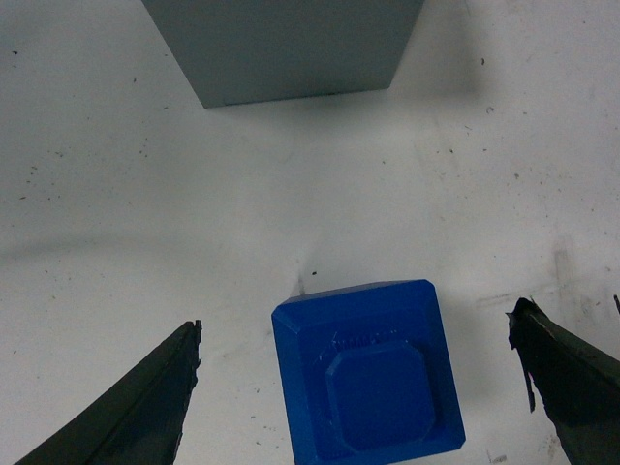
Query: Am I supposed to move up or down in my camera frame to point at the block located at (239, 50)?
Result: up
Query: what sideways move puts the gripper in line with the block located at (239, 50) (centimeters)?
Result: left: 3.5 cm
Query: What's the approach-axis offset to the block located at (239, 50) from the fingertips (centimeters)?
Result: about 8.3 cm
